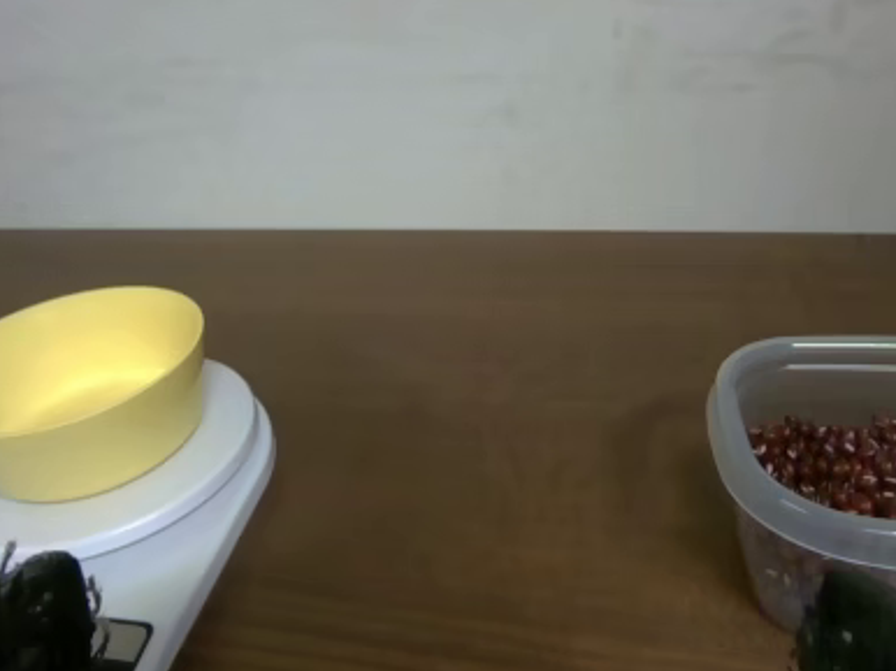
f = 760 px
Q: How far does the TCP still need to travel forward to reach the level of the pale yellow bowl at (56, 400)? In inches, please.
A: 9.7
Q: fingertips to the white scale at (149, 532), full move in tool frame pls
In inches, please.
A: left: 4.9; down: 5.3; forward: 6.7
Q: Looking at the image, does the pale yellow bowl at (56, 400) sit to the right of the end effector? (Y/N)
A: N
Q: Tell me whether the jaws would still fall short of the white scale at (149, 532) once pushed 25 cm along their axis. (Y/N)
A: N
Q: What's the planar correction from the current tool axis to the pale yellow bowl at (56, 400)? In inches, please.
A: left: 7.8; down: 4.6
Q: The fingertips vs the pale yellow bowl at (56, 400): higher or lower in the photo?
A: lower
